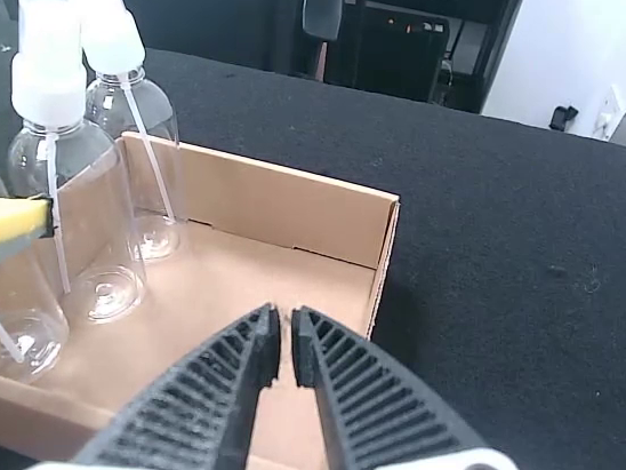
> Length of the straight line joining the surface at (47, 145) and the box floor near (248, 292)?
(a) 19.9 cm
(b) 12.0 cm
(b) 12.0 cm
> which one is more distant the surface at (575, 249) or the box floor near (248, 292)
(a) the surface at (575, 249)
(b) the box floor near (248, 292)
(a) the surface at (575, 249)
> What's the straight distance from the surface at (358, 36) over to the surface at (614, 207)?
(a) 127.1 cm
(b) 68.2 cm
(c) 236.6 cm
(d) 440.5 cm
(a) 127.1 cm
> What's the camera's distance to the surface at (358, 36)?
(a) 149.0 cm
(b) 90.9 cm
(a) 149.0 cm
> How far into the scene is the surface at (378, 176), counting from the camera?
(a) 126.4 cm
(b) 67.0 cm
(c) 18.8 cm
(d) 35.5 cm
(d) 35.5 cm
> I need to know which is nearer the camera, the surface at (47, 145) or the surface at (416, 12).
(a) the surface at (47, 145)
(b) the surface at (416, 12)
(a) the surface at (47, 145)
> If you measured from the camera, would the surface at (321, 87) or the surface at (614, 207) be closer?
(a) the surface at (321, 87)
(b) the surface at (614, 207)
(b) the surface at (614, 207)
